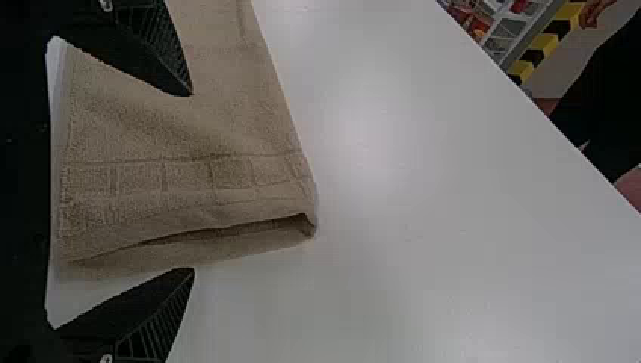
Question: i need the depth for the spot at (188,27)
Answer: 33.0cm

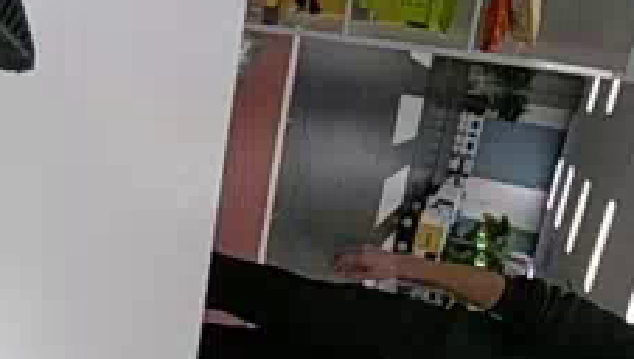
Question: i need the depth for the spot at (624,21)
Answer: 189.6cm

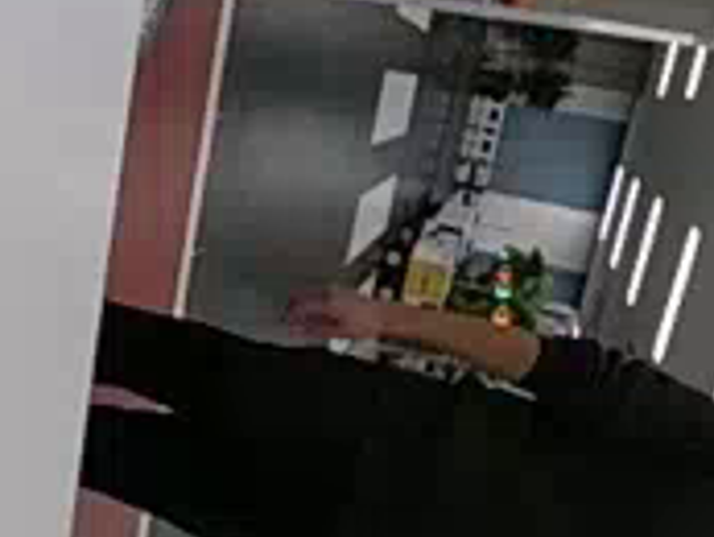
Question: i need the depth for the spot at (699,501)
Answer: 120.9cm

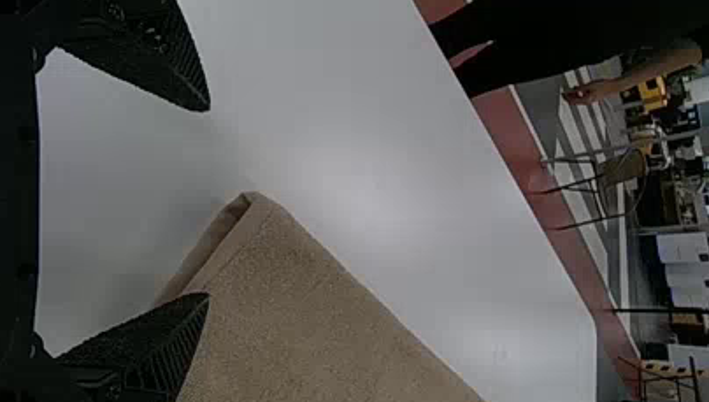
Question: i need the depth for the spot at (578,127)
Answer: 464.4cm

